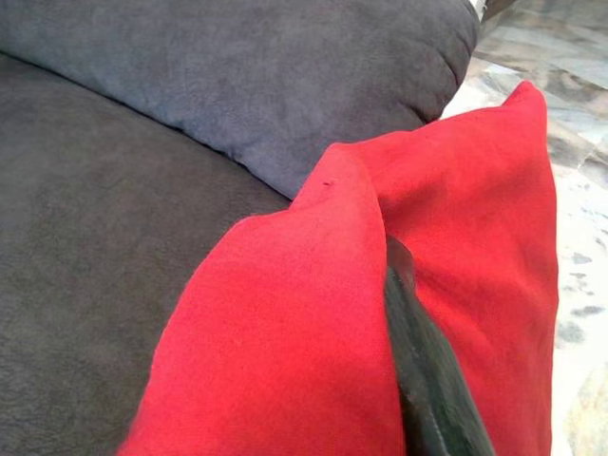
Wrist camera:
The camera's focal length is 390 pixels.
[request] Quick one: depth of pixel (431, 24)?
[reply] ~0.302m
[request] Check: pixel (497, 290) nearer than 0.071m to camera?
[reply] no
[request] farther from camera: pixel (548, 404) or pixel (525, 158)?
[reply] pixel (525, 158)
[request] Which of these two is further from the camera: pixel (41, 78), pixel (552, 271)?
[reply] pixel (41, 78)
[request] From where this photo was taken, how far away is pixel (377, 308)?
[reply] ~0.060m
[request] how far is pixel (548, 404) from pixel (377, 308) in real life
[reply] ~0.111m
